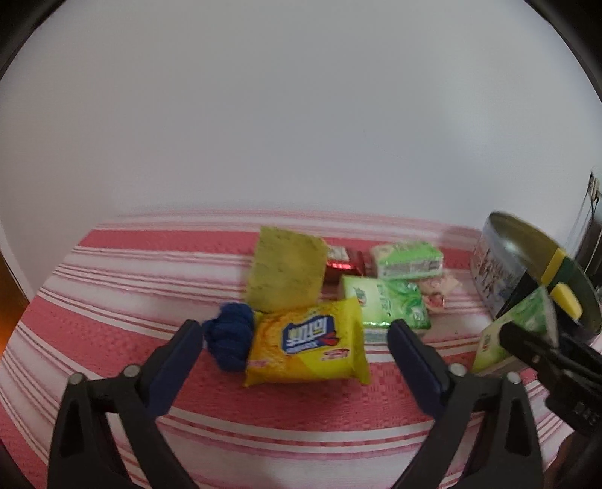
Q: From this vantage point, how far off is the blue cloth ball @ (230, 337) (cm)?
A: Around 15.2 cm.
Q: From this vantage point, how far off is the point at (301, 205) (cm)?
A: Around 34.8 cm.
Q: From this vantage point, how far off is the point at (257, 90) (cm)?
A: Around 24.5 cm.
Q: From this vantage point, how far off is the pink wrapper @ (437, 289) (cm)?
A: Around 19.9 cm.
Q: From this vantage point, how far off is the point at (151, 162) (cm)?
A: Around 29.7 cm.
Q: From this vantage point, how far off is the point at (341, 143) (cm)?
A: Around 28.9 cm.
